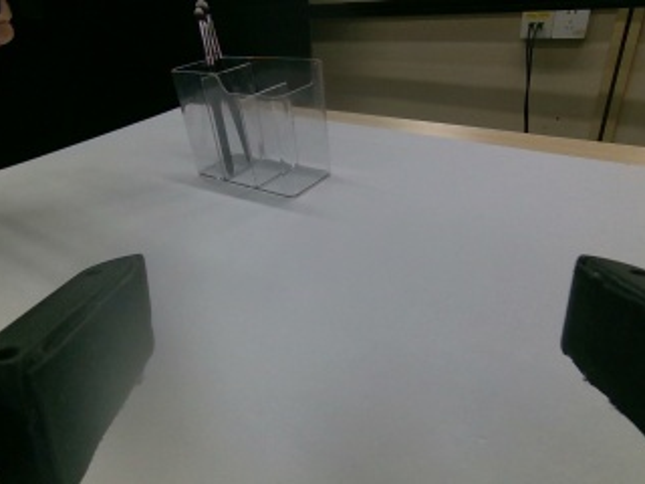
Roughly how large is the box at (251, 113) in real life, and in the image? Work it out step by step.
Physical size ≈ 12.2 cm
Edge pixels: (247, 57), (257, 188)
Apparent size = sqrt((257 - 247)^2 + (188 - 57)^2) = 131 px
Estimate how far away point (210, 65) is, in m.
0.407
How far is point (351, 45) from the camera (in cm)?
161.1
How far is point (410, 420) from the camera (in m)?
0.180
